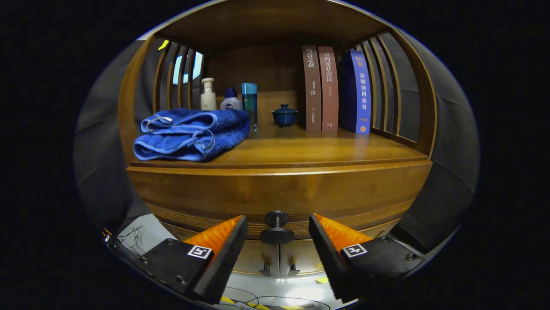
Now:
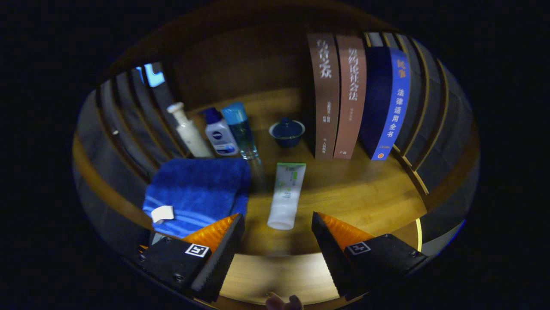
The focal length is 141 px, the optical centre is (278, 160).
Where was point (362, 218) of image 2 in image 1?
[356, 149]
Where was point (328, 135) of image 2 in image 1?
[315, 105]
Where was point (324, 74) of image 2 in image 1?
[310, 65]
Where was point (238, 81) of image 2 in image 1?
[253, 82]
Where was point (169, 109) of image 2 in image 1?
[203, 79]
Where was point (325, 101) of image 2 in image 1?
[311, 81]
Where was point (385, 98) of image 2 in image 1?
[353, 81]
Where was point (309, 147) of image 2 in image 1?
[301, 127]
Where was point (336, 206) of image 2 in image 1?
[327, 143]
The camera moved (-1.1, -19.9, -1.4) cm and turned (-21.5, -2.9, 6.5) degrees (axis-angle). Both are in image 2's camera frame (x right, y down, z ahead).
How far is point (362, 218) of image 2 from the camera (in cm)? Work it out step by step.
In image 1: (356, 149)
Lens distortion: too large to triangulate
Depth by eye ≈ 17.1 cm
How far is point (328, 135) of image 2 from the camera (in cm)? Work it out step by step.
In image 1: (315, 105)
Lens distortion: too large to triangulate
Depth by eye ≈ 22.9 cm
